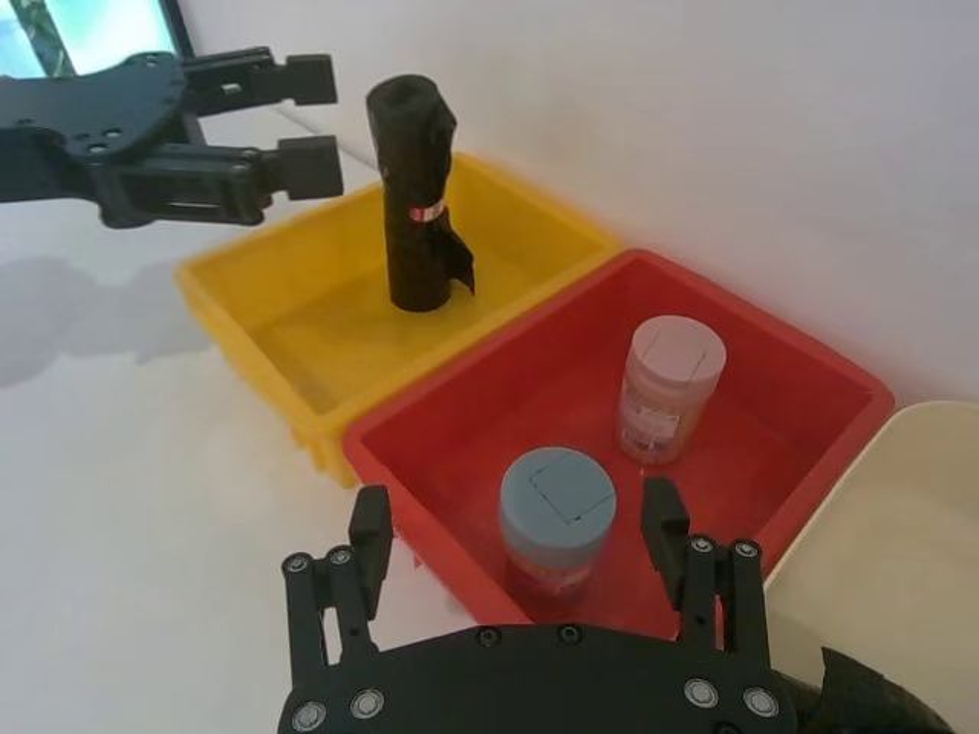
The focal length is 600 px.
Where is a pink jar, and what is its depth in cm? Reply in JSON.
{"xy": [675, 366], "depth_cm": 30.9}
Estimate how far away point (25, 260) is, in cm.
48.3
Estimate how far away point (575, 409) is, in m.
0.390
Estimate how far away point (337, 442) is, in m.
0.299
